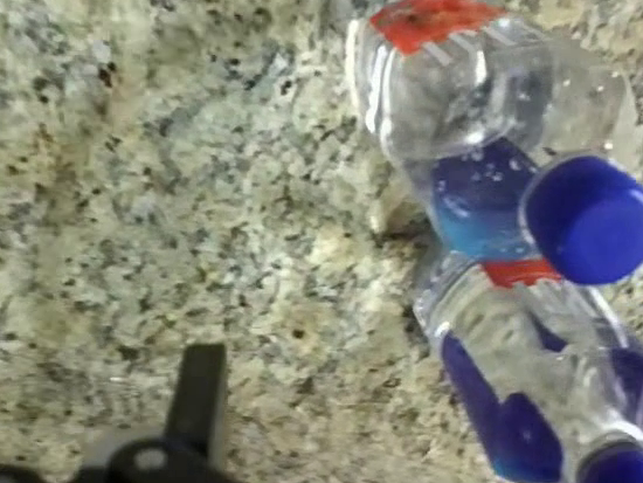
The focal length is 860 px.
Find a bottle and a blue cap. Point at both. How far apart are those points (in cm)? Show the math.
Bottle: pixel (493, 107), depth ≈ 27.3 cm
Blue cap: pixel (587, 206), depth ≈ 21.8 cm
Difference in the image plane ≈ 3.9 cm
Depth difference = 27.3 − 21.8 = 5.5 cm
Distance = √(difference in the image plane² + depth difference²) = √(3.9² + 5.5²) = 6.7 cm
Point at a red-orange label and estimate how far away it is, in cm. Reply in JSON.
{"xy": [421, 19], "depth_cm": 31.2}
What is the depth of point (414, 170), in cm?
30.3
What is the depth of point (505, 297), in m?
0.34
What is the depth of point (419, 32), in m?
0.30
